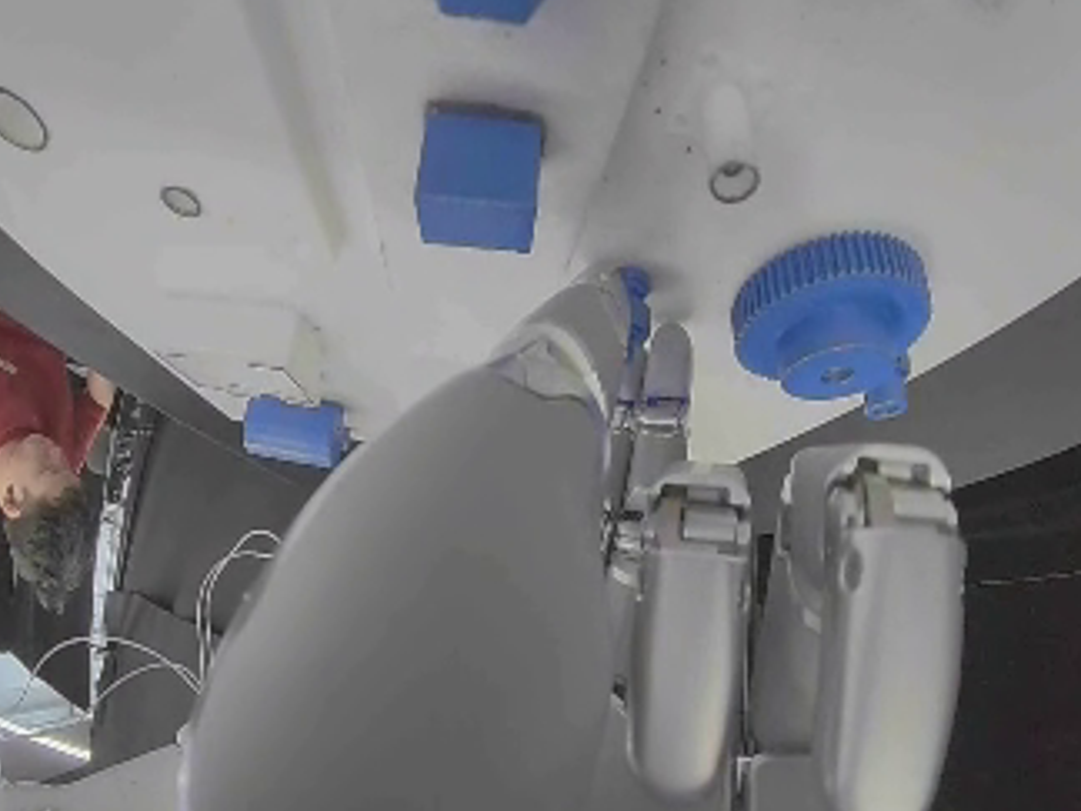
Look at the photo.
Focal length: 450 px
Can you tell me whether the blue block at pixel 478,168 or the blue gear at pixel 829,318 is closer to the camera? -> The blue block.
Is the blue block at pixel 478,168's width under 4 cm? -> Yes.
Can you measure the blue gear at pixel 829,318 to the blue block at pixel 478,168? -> 3.8 in.
